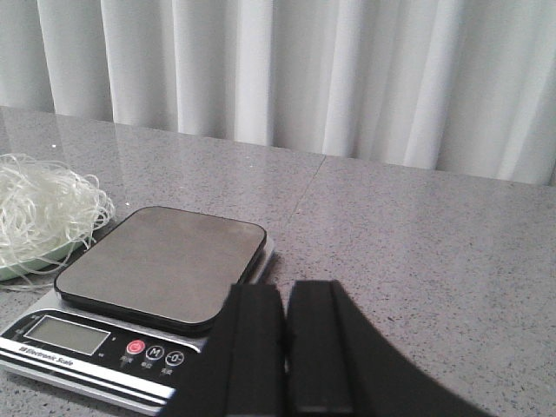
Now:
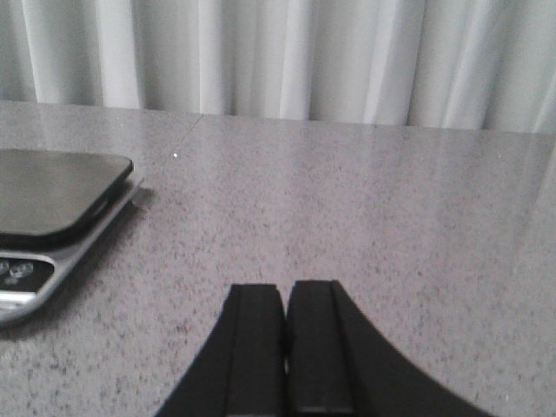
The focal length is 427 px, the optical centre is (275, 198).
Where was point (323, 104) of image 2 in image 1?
[454, 153]
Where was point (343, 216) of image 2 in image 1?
[474, 317]
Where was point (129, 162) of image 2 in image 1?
[264, 234]
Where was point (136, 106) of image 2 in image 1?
[264, 142]
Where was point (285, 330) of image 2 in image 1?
on the gripper
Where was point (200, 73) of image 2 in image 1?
[327, 115]
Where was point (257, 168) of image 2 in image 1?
[381, 236]
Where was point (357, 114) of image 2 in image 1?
[492, 166]
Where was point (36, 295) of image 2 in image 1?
hidden
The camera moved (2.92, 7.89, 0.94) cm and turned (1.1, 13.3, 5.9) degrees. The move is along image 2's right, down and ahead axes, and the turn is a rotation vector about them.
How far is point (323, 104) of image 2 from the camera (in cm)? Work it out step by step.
Same point in image 1: (454, 153)
Lens distortion: small
Without the rotation = (454, 153) rotated by (-1.1, -13.3, -5.9) degrees = (341, 152)
Shift in y = 152 - 104 = 48 px
Pixels from centre = 152 - 198 = -46 px
Depth = (focal length * move down - pixels from centre * move ahead) / shift = (427 * 7.89 - (-46) * 0.94) / 48 = (3369.03 - (-43.24)) / 48 = 3412.27 / 48 = 71.1 cm
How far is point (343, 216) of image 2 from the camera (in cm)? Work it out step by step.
Same point in image 1: (474, 317)
Lens distortion: small
Without the rotation = (474, 317) rotated by (-1.1, -13.3, -5.9) degrees = (375, 302)
Shift in y = 302 - 216 = 86 px
Pixels from centre = 302 - 198 = 104 px
Depth = (focal length * move down - pixels from centre * move ahead) / shift = (427 * 7.89 - 104 * 0.94) / 86 = (3369.03 - 97.76) / 86 = 3271.27 / 86 = 38.0 cm
